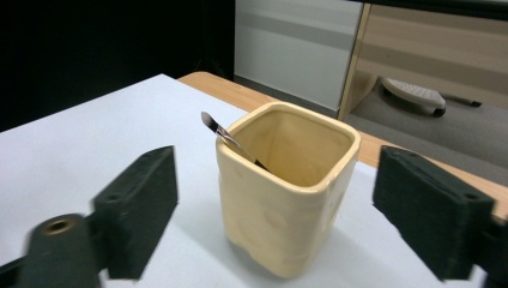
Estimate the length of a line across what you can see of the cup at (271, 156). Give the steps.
Actual size ≈ 12.4 cm
Endpoints: (239, 246), (291, 104)
Size in the image = sqrt((291 - 239)^2 + (246 - 104)^2) = 151 px
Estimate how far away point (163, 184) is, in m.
0.084
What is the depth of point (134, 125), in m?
0.378
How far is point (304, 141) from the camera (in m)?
0.219
